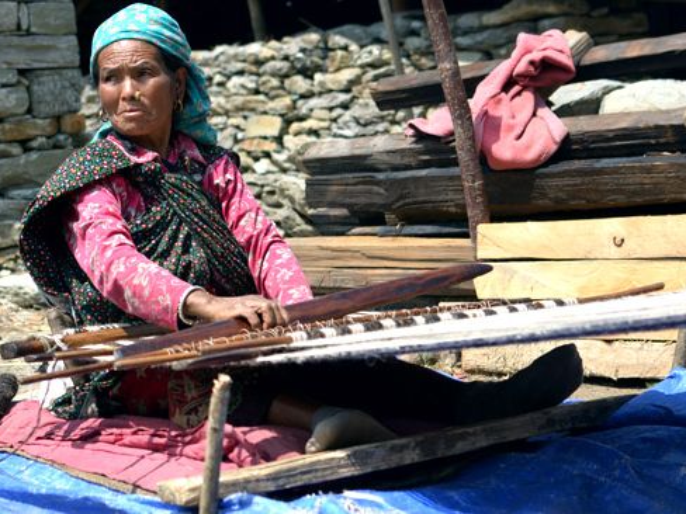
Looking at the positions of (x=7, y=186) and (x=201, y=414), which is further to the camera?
(x=7, y=186)

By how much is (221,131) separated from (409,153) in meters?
6.25

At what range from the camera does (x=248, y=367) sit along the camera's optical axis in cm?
295

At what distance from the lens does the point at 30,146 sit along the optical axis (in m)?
9.06

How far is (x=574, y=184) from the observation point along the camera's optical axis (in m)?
5.55

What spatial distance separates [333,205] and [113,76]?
301 cm

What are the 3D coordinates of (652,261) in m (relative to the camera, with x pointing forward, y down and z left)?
(5.26, 0.02, -1.33)

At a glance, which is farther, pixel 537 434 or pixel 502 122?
pixel 502 122

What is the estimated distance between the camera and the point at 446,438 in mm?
3132

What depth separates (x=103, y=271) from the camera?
3.36 m

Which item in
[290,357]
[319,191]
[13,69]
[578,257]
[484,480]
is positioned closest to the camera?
[290,357]

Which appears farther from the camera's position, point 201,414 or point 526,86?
point 526,86

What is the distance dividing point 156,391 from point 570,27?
7.24 metres

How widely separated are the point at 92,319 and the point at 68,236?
262 mm

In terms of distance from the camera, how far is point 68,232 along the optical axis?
11.8 ft

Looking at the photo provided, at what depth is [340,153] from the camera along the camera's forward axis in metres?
6.57

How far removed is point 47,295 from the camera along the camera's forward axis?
371 cm

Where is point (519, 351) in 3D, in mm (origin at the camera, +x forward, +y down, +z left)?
(5654, 440, -817)

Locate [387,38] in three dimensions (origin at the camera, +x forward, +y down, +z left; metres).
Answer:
(11.00, -1.98, -0.40)

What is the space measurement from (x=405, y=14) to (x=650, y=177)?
19.7ft

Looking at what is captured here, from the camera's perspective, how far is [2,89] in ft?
28.8

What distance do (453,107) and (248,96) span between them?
653 cm

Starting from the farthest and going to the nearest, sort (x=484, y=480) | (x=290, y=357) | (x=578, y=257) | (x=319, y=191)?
(x=319, y=191) → (x=578, y=257) → (x=484, y=480) → (x=290, y=357)
